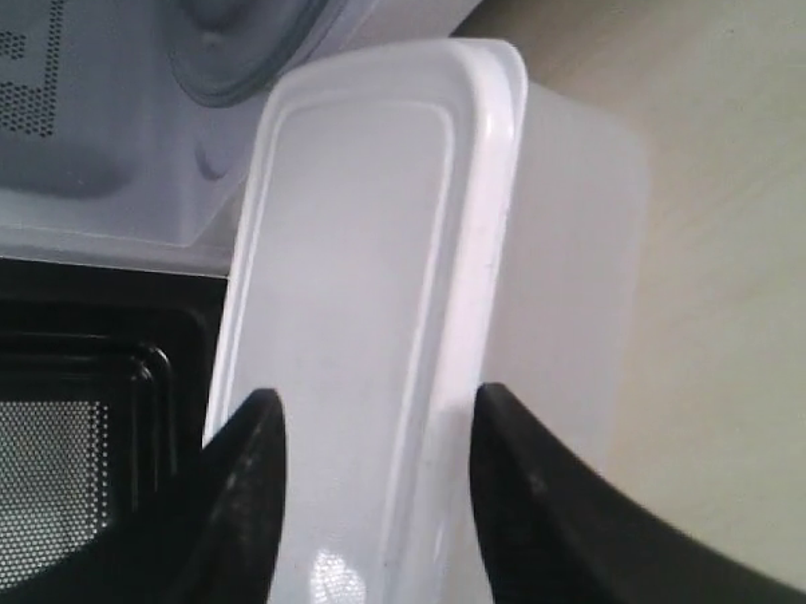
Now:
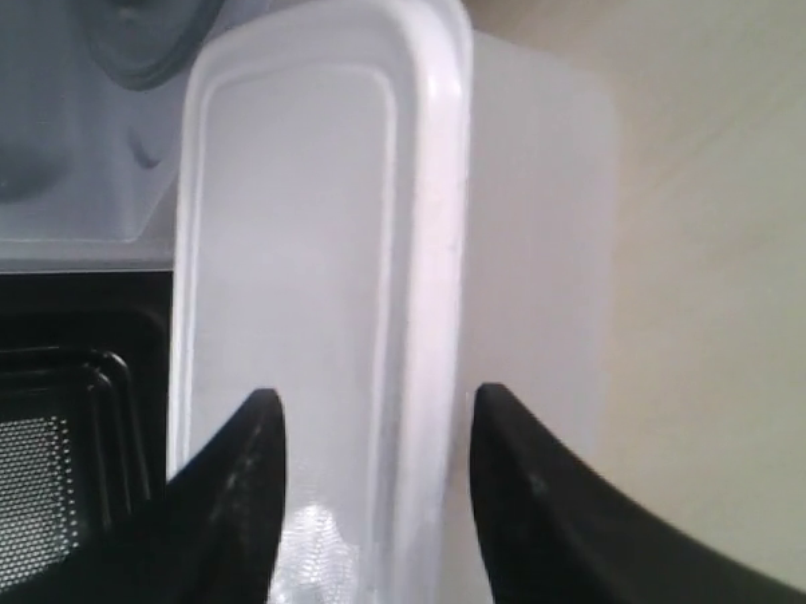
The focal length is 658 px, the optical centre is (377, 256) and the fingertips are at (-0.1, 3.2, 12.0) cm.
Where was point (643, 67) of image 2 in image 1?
[677, 125]
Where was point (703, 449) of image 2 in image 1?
[703, 467]
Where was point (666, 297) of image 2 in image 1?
[678, 331]
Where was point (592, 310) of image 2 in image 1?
[610, 337]
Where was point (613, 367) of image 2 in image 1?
[626, 390]
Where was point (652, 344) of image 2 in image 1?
[663, 372]
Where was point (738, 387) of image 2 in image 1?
[738, 413]
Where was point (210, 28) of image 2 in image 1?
[291, 58]
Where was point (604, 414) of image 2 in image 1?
[614, 432]
